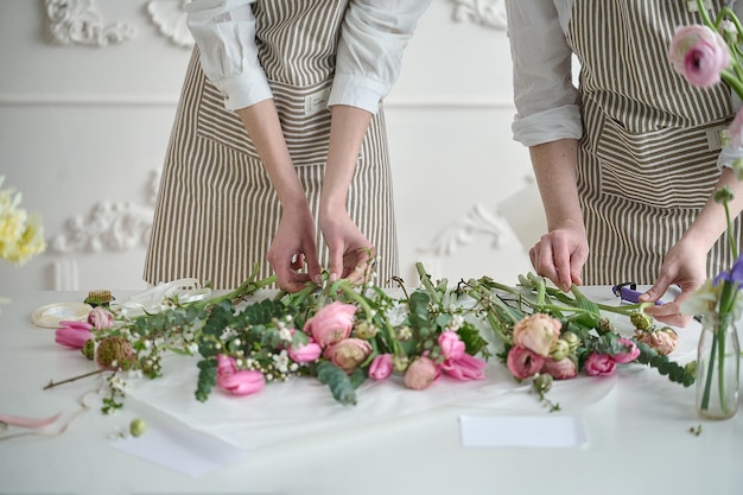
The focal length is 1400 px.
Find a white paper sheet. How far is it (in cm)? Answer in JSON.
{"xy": [522, 431], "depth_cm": 181.4}
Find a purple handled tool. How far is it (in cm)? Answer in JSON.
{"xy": [629, 292], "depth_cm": 228.7}
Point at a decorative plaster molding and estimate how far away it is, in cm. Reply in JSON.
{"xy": [109, 226], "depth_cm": 430.5}
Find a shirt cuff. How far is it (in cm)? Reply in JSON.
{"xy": [548, 126], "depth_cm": 262.0}
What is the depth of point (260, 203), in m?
2.734
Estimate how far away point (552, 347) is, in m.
1.896
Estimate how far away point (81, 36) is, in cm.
413.7
